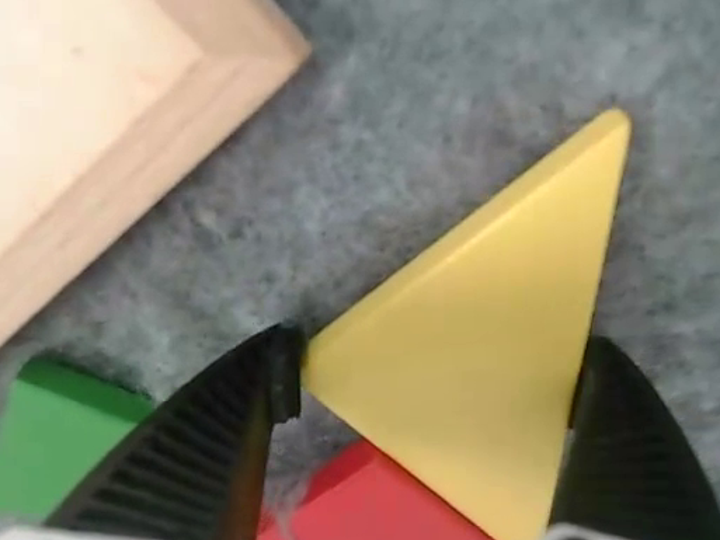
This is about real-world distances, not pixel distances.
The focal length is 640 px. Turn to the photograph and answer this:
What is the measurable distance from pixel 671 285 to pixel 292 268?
0.07 meters

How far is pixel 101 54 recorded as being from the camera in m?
0.09

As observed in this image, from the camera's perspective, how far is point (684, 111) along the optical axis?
0.312ft

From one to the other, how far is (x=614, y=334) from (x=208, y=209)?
0.250ft

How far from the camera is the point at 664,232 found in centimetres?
10.6

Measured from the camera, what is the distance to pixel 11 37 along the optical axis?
9.1 centimetres

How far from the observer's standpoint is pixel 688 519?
0.271ft

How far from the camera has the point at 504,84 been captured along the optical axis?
0.310 feet

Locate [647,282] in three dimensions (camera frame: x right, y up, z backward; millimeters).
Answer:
(50, -2, -112)

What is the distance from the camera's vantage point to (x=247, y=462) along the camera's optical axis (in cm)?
9.5

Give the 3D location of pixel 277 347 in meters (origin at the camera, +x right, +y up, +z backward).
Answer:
(-0.014, -0.013, -0.111)

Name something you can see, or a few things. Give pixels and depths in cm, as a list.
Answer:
- yellow triangle (480, 288): 10.3 cm

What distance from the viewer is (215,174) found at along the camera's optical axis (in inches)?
4.15

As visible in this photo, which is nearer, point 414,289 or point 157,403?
point 414,289

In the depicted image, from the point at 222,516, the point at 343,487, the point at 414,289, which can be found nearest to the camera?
the point at 222,516

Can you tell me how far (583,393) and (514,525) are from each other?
39 mm

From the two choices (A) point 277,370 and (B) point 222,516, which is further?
(A) point 277,370

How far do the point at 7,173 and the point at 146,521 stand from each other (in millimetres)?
60
